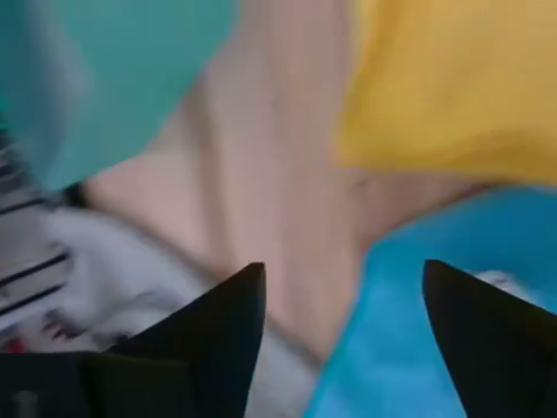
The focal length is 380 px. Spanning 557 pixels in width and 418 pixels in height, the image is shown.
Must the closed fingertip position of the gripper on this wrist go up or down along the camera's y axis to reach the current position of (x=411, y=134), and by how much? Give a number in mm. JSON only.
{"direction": "up", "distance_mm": 49}

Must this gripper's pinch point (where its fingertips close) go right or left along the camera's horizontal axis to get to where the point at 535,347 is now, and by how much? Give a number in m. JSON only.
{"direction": "right", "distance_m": 0.023}

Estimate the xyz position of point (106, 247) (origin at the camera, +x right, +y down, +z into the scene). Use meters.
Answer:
(-0.164, 0.037, 0.372)

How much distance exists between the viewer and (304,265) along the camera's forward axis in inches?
8.35

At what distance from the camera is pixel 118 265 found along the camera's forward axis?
370 millimetres

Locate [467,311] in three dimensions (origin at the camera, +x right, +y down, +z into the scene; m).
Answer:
(0.041, 0.022, 0.078)

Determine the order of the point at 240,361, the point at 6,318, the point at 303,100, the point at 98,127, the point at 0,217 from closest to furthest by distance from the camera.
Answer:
the point at 240,361 < the point at 303,100 < the point at 98,127 < the point at 0,217 < the point at 6,318

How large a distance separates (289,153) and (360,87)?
53 millimetres

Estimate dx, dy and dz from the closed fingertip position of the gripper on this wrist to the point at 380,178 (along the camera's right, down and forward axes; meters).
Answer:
(0.025, -0.033, 0.052)

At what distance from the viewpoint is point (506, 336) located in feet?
0.212

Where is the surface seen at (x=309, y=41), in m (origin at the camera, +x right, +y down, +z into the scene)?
(0.013, -0.072, 0.161)

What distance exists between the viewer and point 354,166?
0.547 ft

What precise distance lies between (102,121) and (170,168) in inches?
2.64

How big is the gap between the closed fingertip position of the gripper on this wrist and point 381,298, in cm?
8.1

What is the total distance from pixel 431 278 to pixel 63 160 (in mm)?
213

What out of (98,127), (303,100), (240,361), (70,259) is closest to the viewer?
(240,361)

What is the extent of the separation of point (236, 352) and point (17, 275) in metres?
3.721

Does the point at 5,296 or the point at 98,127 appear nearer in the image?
the point at 98,127

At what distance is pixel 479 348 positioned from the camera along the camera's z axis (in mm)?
73

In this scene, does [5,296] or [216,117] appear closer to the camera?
[216,117]

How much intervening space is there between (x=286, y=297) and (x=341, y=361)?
0.164 ft

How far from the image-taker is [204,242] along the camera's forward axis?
0.276m

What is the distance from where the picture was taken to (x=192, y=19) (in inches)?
7.70

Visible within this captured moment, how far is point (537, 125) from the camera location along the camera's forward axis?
0.372 ft

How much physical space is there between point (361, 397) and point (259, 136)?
0.157 m

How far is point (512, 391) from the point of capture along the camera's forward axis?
0.063m
